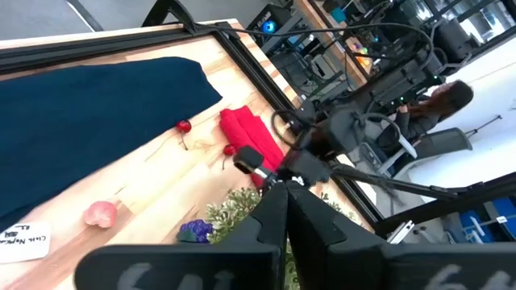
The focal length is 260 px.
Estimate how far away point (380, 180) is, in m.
0.738
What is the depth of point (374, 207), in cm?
84.9
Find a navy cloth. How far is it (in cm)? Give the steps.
Pixel: (83, 113)
Edge pixels: (54, 70), (110, 163)
Span in the image = √((110 - 54)² + (163 - 70)²) = 109 px
Actual span ≈ 14.4 cm
Distance from the camera = focal length · actual span / span in the image = 260 · 14.4 / 109 = 34.3 cm
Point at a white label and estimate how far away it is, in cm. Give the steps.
Pixel: (26, 238)
Edge pixels: (23, 224), (26, 259)
Span in the image = √((26 - 23)² + (259 - 224)²) = 35 px
Actual span ≈ 3.3 cm
Distance from the camera = focal length · actual span / span in the image = 260 · 3.3 / 35 = 24.5 cm
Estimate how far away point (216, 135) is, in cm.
50.5
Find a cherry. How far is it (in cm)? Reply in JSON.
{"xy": [183, 125], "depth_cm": 44.3}
